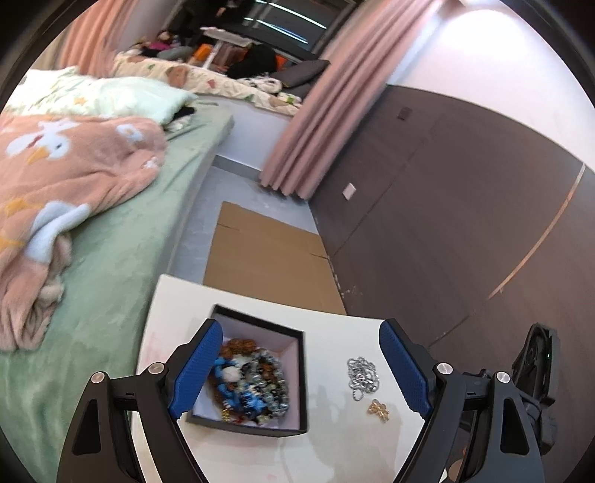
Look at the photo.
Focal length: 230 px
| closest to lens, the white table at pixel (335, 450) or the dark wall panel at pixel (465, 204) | The white table. |
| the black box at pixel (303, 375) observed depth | 8.3 in. |
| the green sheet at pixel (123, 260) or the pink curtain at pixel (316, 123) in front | The green sheet. |
